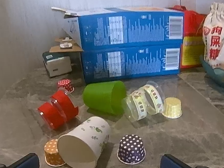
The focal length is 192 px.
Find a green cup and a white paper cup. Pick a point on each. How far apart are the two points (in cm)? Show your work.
Green cup: pixel (103, 98), depth ≈ 39.6 cm
White paper cup: pixel (85, 147), depth ≈ 27.0 cm
Gap in the image plane ≈ 8.2 cm
Depth gap = 39.6 − 27.0 = 12.6 cm
Straight-line distance = √(gap in the image plane² + depth gap²) = √(8.2² + 12.6²) = 15.0 cm
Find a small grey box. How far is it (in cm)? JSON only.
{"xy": [57, 65], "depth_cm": 63.5}
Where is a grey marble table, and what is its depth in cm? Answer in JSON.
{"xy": [217, 139], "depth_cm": 31.6}
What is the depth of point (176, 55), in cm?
54.2
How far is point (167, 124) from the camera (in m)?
0.37
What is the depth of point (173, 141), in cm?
33.4
